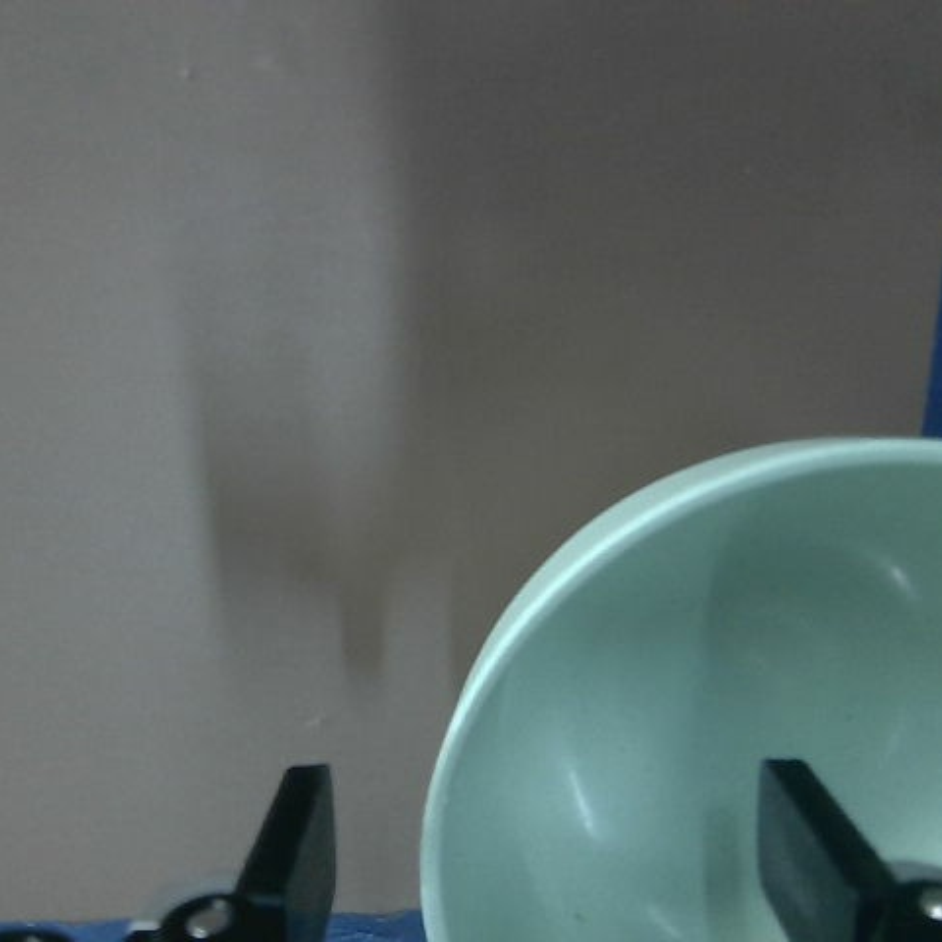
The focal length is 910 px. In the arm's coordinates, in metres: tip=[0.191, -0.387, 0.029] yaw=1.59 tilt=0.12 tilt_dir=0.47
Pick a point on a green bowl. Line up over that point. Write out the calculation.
Green bowl: pixel (870, 609)
Where the gripper would land: (534, 762)
Error right in the picture: about 0.068 m
Error up in the picture: about 0.023 m
Picture right, in the arm's axes = (cos(yaw), sin(yaw)) = (cos(1.59), sin(1.59)) = (-0.019, 1.000)
Picture up, in the arm's axes = (-sin(yaw), cos(yaw)) = (-1.000, -0.019)
Move = error right * picture right + error up * picture up = 0.068 * (-0.019, 1.000) + 0.023 * (-1.000, -0.019) = (-0.024, 0.068) m
Target = tip + move = (0.191, -0.387) + (-0.024, 0.068) = (0.167, -0.319) m
Length of the move = sqrt((-0.024)^2 + 0.068^2) = 0.072 m
Lined up already (within 0.02 m)? 0.072 >= 0.02, so no
